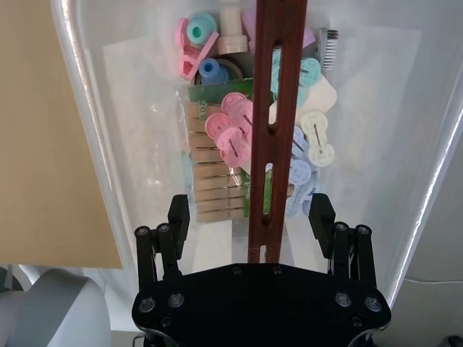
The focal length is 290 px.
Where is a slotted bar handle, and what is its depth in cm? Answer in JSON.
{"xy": [280, 22], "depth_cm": 10.4}
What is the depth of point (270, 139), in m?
0.127
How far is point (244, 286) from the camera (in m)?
0.115
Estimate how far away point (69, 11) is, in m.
0.129
